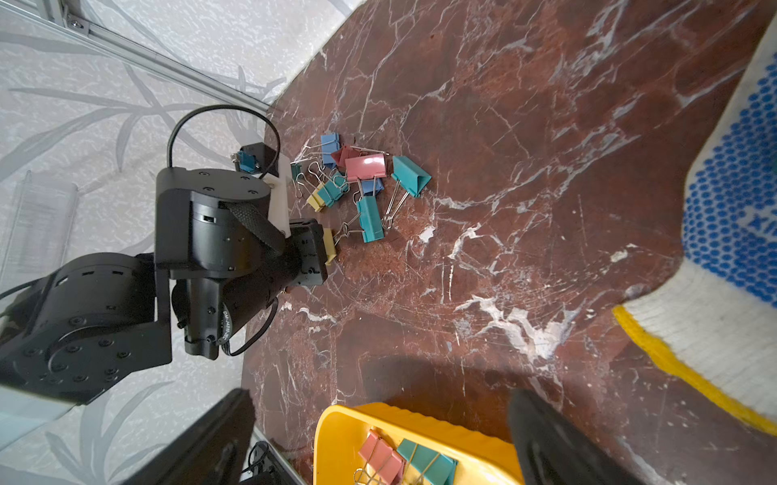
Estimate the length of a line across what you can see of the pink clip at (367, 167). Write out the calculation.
Actual size ≈ 5.0 cm
Edges: (346, 170), (384, 165)
Size in the image = √((384 - 346)² + (170 - 165)²) = 38 px
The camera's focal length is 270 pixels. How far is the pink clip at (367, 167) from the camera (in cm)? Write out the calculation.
Depth = focal length × actual size / size in the image = 270 × 5.0 / 38 = 35.5 cm
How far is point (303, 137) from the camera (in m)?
0.546
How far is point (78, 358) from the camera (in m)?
0.161
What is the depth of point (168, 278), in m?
0.185
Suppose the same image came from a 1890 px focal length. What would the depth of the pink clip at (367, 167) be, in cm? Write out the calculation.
Depth = focal length × actual size / size in the image = 1890 × 5.0 / 38 = 248.7 cm
